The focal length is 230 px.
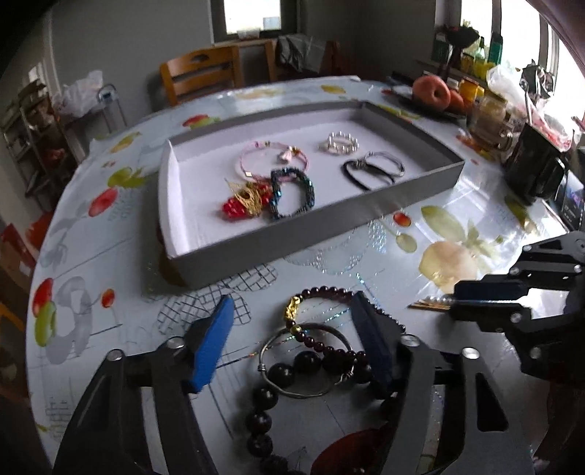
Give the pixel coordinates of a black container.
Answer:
(533, 171)

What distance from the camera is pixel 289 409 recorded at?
9.4 cm

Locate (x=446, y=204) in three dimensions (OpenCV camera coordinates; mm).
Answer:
(159, -38, 191)

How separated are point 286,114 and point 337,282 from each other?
0.230 m

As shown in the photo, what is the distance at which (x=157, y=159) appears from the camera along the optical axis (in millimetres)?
260

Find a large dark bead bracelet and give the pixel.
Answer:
[263,398]

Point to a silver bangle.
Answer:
(303, 361)

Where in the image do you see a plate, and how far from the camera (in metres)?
(419, 105), 0.382 metres

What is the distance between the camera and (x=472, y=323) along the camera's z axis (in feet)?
0.376

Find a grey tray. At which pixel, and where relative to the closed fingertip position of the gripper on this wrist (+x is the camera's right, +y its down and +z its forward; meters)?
[292, 234], offset (0.000, -0.039, 0.009)

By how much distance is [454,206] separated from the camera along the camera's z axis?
0.189 m

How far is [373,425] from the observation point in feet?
0.279

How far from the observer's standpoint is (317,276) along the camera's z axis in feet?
0.479

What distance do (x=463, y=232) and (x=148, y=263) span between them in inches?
10.94

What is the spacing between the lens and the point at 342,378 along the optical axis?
95mm

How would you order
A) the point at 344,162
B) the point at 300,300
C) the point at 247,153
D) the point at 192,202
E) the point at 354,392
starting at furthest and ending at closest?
the point at 247,153
the point at 344,162
the point at 192,202
the point at 300,300
the point at 354,392

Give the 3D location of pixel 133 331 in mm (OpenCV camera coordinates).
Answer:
(-110, 63, 118)

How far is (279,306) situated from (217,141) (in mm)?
216

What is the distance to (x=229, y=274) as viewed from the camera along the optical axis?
0.142 m

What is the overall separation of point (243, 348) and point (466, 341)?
0.147 metres

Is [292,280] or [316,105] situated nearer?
[292,280]

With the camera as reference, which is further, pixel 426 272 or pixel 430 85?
pixel 430 85

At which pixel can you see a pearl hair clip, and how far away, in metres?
[434,301], 0.128 metres
